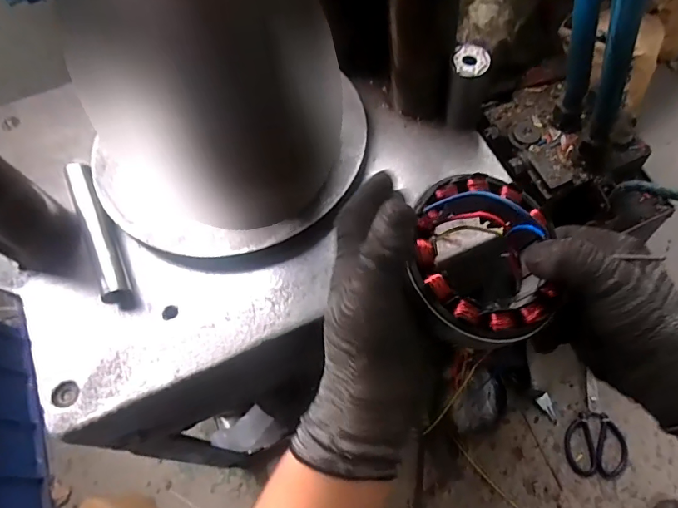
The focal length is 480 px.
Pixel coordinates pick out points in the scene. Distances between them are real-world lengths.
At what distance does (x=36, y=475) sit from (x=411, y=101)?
81.8cm

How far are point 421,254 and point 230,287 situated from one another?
0.737 ft

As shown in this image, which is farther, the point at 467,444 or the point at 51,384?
the point at 467,444

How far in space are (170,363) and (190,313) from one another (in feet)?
0.153

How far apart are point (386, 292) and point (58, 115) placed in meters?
0.486

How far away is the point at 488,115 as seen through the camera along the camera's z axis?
619 millimetres

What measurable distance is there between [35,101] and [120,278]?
26.7 cm

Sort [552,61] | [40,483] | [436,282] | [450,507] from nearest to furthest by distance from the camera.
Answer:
[436,282]
[552,61]
[450,507]
[40,483]

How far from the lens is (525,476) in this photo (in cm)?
71.4

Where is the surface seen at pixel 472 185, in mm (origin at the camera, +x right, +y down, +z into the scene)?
(93, -46, 318)

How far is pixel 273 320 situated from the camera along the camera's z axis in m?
0.431

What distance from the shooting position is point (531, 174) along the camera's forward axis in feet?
1.854

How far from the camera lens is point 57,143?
0.555 m

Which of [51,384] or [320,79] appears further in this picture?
[320,79]

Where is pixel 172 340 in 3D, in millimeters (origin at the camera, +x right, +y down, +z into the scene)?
(-140, 77, 437)

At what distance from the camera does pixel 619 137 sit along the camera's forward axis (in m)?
0.572

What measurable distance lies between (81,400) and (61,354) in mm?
45

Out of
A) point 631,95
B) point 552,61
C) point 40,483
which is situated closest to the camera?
point 552,61

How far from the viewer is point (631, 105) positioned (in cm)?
91.9

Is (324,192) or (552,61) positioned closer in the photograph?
(324,192)

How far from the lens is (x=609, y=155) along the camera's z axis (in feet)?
1.824

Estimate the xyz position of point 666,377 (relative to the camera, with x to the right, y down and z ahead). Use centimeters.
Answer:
(19.9, 7.5, 25.7)

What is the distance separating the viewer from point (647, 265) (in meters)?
0.270
